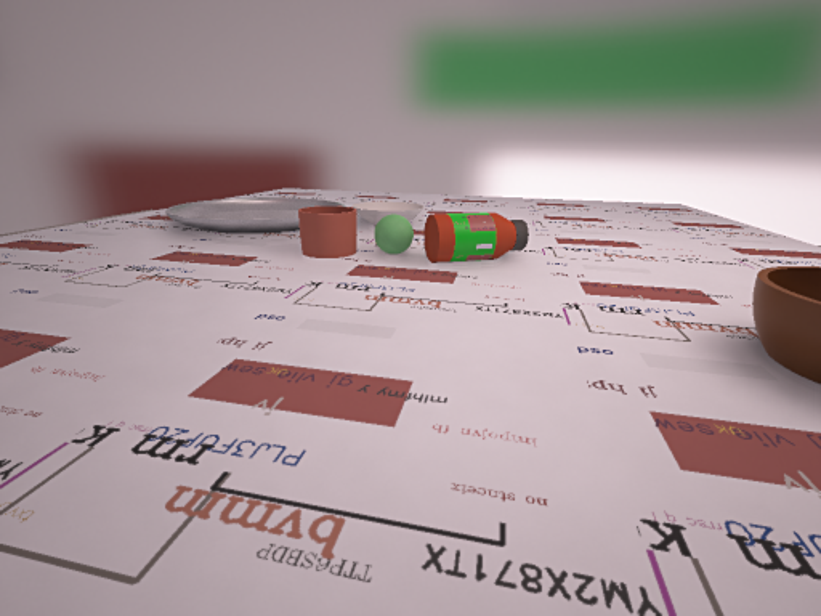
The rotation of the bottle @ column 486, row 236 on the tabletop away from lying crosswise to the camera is 16 deg.
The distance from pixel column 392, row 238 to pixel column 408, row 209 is 9.1 inches.
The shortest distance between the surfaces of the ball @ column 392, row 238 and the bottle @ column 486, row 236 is 0.5 inches.
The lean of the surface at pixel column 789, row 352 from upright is 26 deg.
